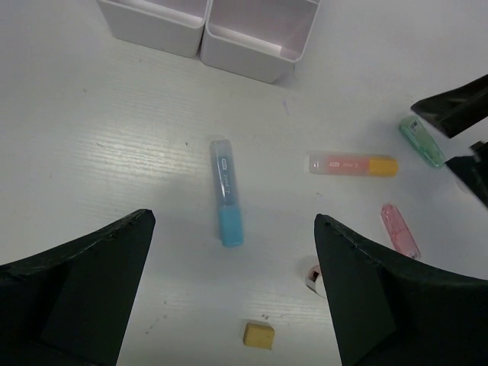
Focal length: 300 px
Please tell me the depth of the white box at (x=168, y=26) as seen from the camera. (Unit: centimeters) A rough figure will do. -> It's 27 centimeters away.
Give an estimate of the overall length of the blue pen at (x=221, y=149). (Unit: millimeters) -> Looks like 118 millimeters.
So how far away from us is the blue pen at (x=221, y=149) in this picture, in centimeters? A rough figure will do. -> Approximately 33 centimeters.
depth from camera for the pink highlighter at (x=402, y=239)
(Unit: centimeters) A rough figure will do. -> Looks like 38 centimeters.
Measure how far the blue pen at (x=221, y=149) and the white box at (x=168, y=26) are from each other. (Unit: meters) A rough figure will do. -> The distance is about 0.13 meters.
